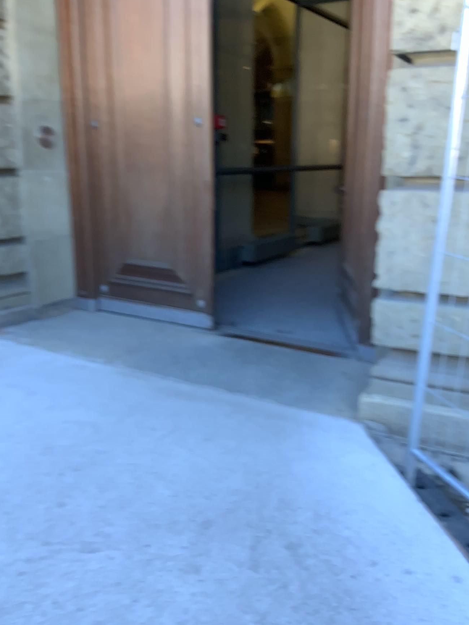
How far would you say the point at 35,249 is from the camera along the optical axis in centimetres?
455

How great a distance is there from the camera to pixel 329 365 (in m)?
3.60

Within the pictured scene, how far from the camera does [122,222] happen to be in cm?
449

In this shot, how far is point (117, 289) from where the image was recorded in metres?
4.66

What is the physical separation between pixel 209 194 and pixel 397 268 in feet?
6.01

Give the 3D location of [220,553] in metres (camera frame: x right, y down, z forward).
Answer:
(-0.05, 0.83, 2.03)

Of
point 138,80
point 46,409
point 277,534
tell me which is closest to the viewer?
point 277,534

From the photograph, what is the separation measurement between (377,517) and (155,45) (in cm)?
334

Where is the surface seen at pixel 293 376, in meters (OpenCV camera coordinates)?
(0.34, 0.37, 3.40)

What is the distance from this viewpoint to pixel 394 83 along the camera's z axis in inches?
97.7

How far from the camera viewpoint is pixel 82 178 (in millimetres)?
4579

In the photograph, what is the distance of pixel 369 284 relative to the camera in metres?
3.27

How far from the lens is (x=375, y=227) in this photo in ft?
9.35

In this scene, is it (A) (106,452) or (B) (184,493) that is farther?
(A) (106,452)

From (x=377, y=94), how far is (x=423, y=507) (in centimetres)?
206

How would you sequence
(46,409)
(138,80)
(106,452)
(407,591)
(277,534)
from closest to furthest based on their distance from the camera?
1. (407,591)
2. (277,534)
3. (106,452)
4. (46,409)
5. (138,80)

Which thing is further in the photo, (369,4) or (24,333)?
(24,333)

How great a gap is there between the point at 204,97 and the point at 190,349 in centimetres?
170

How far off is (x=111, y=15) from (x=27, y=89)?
0.81 metres

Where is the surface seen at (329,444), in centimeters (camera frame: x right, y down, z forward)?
(43, 60, 268)

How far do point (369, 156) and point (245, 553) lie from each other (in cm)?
213

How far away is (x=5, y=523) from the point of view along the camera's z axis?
220 cm

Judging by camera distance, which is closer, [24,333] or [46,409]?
[46,409]
